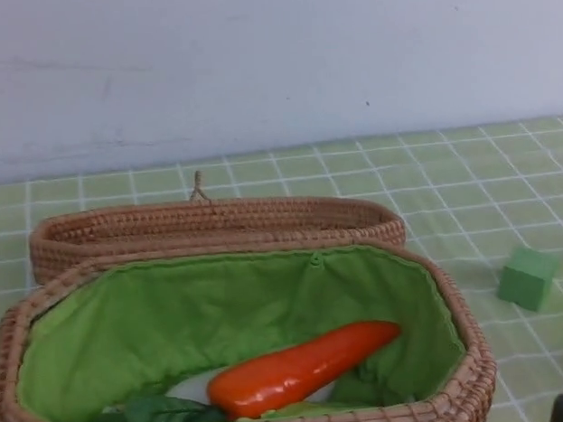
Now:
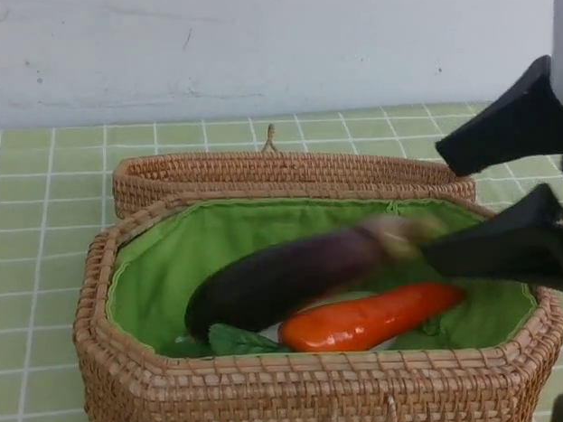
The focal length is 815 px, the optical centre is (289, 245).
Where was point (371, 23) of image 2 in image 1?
[296, 62]
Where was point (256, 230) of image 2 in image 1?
[180, 290]
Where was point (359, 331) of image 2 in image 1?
[289, 383]
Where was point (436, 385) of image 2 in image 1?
out of view
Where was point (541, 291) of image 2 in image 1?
[469, 336]
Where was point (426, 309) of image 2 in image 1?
[360, 351]
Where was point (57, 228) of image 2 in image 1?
out of view
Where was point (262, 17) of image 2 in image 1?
[184, 63]
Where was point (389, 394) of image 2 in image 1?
out of view
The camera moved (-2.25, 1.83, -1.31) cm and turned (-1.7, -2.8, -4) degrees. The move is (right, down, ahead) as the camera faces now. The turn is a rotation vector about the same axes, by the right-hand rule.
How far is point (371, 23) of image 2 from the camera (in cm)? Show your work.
Same point in image 1: (296, 62)
Lens distortion: small
Without the rotation = (296, 62) rotated by (1.7, 2.8, 4) degrees = (350, 38)
Shift in x = 350 - 371 = -21 px
Pixels from centre = 350 - 289 = 61 px
Depth = (focal length * move right - pixels from centre * move ahead) / shift = (815 * (-2.25) - 61 * (-1.31)) / (-21) = (-1833.75 - (-79.91)) / (-21) = -1753.84 / (-21) = 83.5 cm
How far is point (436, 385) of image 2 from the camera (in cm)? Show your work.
Same point in image 1: out of view, so can't triangulate
Depth by eye: about 41.4 cm
